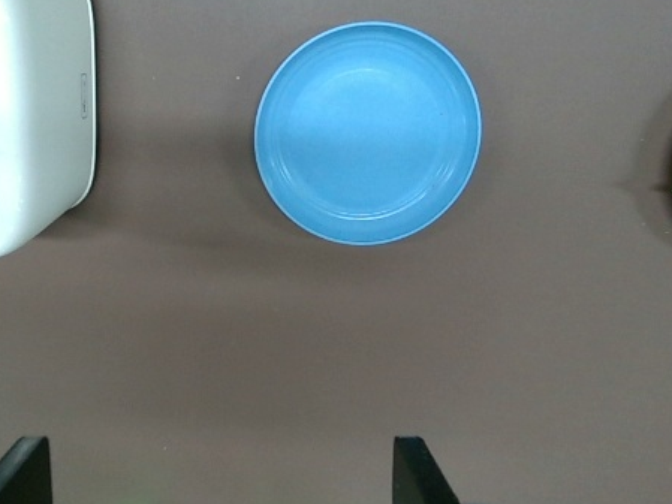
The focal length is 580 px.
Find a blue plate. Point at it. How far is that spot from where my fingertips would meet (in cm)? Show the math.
Where the fingertips would meet: pixel (224, 448), depth: about 16.4 cm
Blue plate: pixel (367, 118), depth: about 52.3 cm
Ahead = object depth - fingertip depth = 52.3 - 16.4 = 35.9 cm
Right of the fingertips: about 10.6 cm
Down from the fingertips: about -16.2 cm
Straight-line distance = sqrt(ahead^2 + right^2 + down^2) = sqrt(35.9^2 + 10.6^2 + (-16.2)^2) = 40.8 cm
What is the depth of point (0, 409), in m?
0.657
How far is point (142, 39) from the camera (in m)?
0.513
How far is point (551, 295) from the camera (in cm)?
57.9
